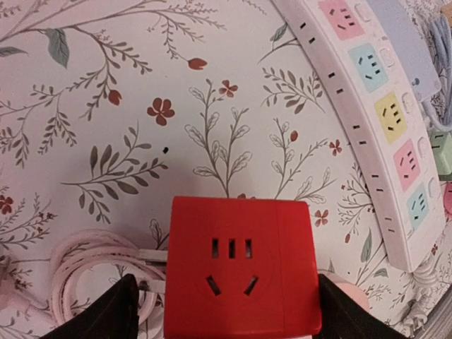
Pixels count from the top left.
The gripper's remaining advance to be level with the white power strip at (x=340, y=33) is 4 inches.
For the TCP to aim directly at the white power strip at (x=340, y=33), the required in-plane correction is 3 inches to the right and 4 inches up.
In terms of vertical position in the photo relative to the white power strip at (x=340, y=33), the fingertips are further down.
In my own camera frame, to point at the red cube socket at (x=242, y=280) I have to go up.
